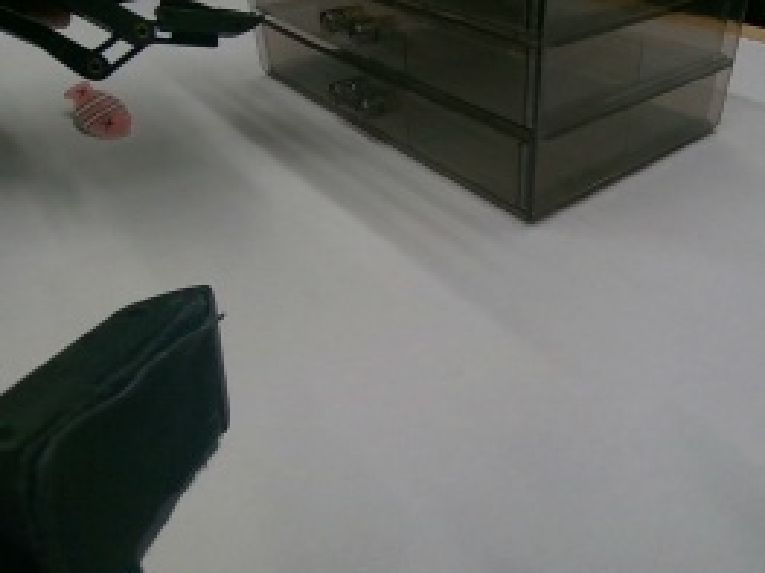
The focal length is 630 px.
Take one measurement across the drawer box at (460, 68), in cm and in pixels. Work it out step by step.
True span ≈ 25.7 cm
Edges: (266, 68), (731, 68)
Span in pixels = 731 - 266 = 465 px
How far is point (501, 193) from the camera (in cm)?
25.1
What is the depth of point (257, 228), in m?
0.247
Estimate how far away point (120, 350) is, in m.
0.069
